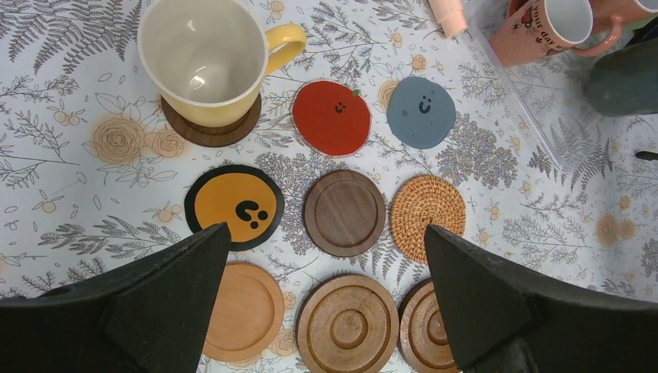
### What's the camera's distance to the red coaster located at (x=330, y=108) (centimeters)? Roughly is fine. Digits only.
35

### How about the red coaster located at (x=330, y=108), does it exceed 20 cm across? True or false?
false

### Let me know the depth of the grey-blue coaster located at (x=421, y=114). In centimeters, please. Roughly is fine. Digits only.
39

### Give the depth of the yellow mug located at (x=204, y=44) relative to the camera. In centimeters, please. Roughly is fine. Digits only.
28

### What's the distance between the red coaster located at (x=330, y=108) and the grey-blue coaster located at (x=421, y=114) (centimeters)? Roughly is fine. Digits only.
11

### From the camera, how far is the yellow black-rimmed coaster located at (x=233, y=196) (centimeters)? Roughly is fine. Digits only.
32

